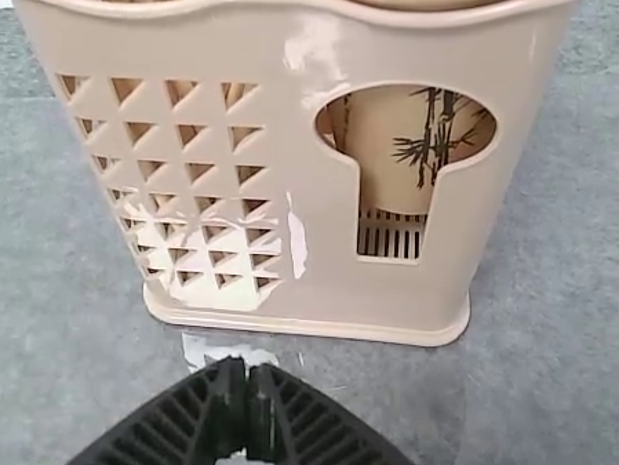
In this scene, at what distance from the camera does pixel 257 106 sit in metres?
0.164

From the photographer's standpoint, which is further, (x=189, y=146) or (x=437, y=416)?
(x=437, y=416)

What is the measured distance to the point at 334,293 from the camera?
0.237m

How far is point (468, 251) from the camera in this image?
0.210 m

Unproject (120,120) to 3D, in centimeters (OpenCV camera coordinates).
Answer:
(-5.3, -3.1, 17.5)

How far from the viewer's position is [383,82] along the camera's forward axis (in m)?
0.152

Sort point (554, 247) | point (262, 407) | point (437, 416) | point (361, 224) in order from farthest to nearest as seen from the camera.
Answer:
1. point (554, 247)
2. point (437, 416)
3. point (361, 224)
4. point (262, 407)

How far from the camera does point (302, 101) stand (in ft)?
0.525

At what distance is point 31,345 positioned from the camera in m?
0.264

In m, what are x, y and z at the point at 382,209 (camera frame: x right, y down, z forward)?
(0.024, -0.008, 0.201)

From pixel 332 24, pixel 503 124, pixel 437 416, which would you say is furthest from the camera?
pixel 437 416

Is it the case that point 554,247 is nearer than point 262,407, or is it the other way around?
point 262,407

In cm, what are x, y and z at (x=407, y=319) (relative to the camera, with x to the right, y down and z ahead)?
(3.9, 3.5, 24.8)

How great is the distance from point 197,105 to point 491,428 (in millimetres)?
162

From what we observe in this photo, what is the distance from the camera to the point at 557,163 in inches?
12.58

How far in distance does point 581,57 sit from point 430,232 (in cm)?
23.2

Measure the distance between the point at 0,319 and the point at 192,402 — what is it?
7.78 inches

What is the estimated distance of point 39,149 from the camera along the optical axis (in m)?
0.337

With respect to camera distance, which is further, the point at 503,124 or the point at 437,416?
the point at 437,416

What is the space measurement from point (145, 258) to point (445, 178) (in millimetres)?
119

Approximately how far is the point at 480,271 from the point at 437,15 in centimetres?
16.6

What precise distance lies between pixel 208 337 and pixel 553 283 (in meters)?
0.152

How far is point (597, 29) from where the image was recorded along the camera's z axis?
1.272 ft
